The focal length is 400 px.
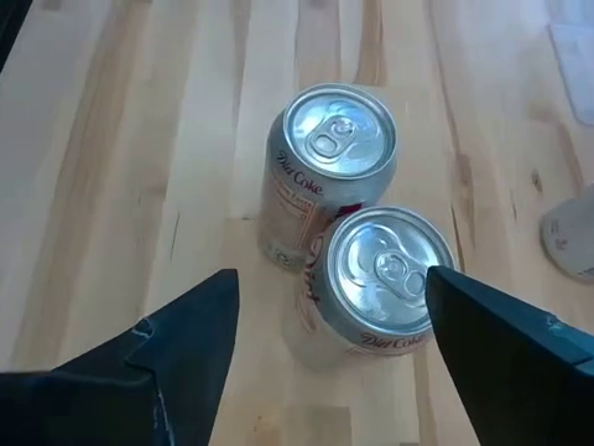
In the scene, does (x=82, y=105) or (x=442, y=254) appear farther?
(x=82, y=105)

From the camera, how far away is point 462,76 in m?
0.39

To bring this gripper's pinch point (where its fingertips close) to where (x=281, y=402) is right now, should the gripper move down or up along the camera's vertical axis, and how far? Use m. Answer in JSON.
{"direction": "down", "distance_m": 0.093}

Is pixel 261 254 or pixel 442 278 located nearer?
pixel 442 278

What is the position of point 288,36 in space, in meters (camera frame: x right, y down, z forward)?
(-0.007, -0.177, 0.379)

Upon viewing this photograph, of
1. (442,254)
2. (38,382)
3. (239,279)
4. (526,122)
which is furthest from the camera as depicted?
(526,122)

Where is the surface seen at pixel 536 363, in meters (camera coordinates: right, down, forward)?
(0.042, 0.025, 0.069)

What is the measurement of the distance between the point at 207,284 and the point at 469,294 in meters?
0.06

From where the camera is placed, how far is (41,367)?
24.1cm

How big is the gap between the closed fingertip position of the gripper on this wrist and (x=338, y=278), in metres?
0.05

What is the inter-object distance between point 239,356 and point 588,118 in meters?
0.40

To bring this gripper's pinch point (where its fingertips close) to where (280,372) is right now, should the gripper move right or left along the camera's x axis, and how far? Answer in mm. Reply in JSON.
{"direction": "left", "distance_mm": 23}

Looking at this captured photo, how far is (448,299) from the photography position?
10.2cm

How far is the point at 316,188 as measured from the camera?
184 mm

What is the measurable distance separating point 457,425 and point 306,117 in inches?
8.59

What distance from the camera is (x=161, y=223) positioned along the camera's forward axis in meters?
0.29

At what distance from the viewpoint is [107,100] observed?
32.3 centimetres

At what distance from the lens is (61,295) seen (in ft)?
0.85

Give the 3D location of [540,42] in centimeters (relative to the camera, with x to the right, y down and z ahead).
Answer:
(26.4, -19.6, 42.5)

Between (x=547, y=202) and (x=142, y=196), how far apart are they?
1.089ft

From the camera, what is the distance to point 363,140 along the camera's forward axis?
18.9 centimetres

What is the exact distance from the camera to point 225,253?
11.21 inches

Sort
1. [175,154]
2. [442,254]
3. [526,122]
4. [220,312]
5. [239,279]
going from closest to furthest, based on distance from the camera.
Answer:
1. [220,312]
2. [442,254]
3. [239,279]
4. [175,154]
5. [526,122]

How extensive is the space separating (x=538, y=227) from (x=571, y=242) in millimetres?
39

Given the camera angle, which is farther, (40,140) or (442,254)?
(40,140)

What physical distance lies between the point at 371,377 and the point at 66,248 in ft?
0.73

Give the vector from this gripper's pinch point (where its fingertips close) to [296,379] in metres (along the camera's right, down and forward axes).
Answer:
(-0.013, 0.082, 0.147)
